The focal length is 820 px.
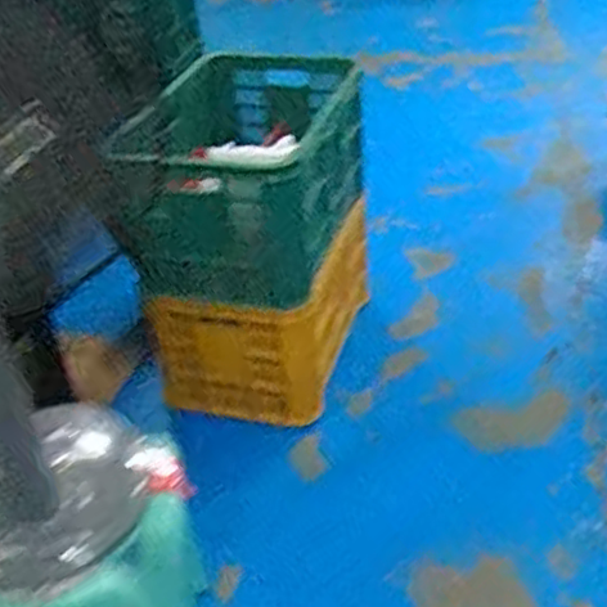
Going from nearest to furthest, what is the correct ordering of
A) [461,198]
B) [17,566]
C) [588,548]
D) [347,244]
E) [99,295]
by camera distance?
[17,566] → [588,548] → [99,295] → [347,244] → [461,198]

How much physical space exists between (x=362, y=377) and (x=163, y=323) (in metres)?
0.45

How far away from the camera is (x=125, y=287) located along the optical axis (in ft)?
5.29

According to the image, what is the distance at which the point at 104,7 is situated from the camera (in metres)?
2.38

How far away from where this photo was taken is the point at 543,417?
5.350 ft

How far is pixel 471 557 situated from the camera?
1480mm

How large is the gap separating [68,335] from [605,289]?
1295mm

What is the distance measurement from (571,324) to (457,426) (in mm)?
441

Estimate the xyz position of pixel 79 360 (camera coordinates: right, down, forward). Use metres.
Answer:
(-0.496, 0.127, 1.825)

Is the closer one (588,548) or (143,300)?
(588,548)

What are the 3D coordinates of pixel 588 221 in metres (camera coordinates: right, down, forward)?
(0.809, -0.232, 2.286)

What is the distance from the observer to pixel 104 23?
2.40 metres

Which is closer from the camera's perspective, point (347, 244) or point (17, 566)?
point (17, 566)

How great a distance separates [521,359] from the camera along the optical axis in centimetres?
177.8

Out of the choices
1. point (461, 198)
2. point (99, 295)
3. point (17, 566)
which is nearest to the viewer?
point (17, 566)

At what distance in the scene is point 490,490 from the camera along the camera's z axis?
1561 millimetres

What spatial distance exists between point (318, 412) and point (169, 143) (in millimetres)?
635

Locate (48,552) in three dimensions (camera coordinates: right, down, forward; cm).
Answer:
(-27.6, 26.9, 89.3)

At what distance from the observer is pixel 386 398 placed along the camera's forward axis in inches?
67.88

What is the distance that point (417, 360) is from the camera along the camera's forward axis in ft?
5.87

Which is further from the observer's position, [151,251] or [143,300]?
[143,300]

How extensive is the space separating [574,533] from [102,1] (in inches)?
74.69

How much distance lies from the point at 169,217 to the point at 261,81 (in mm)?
459
